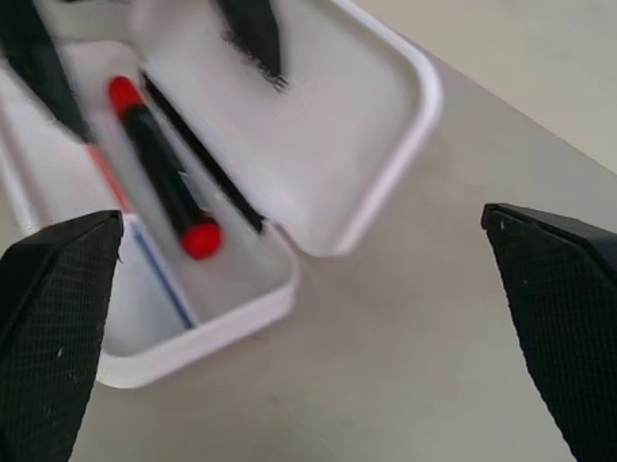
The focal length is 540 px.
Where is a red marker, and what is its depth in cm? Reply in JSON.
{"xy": [198, 232], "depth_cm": 22.6}
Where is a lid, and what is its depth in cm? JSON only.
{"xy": [286, 132], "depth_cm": 23.6}
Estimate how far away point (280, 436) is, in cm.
17.7
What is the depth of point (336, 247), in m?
0.224
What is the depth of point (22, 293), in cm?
6.6
